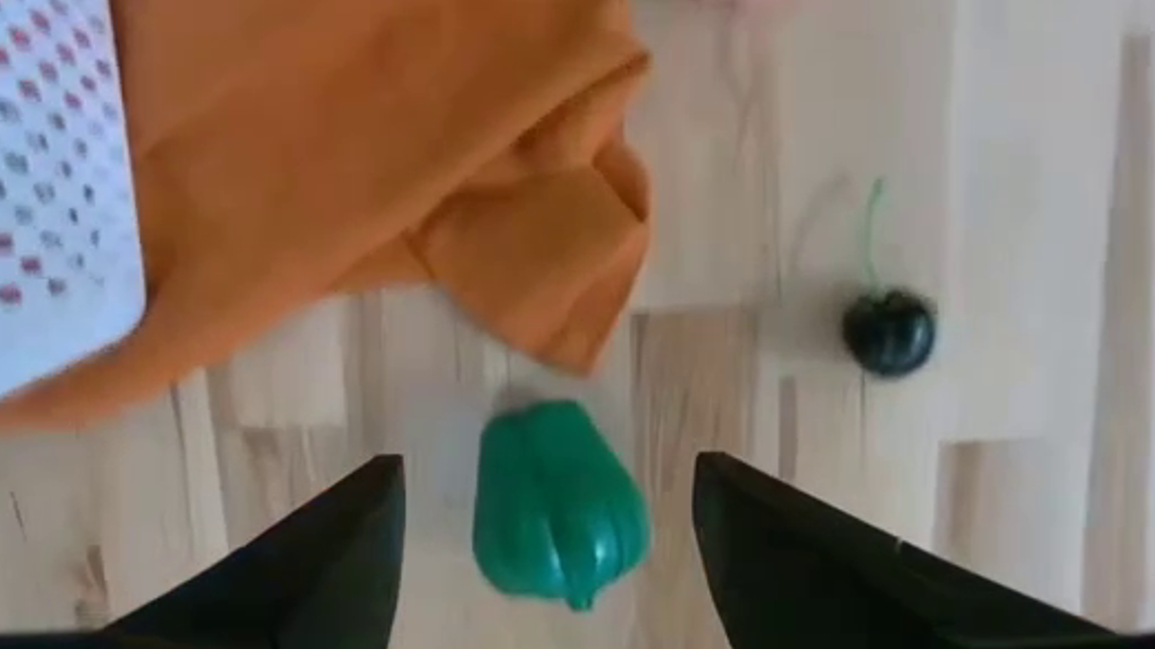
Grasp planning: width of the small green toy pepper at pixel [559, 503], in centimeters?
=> 4.6 cm
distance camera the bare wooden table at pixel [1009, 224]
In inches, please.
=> 8.0 in
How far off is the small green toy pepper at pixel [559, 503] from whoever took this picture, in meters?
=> 0.185 m
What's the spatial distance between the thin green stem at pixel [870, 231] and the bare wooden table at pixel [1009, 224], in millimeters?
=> 39 mm
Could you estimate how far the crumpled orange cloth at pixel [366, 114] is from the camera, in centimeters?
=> 19.7 cm
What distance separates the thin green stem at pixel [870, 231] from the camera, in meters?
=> 0.207 m
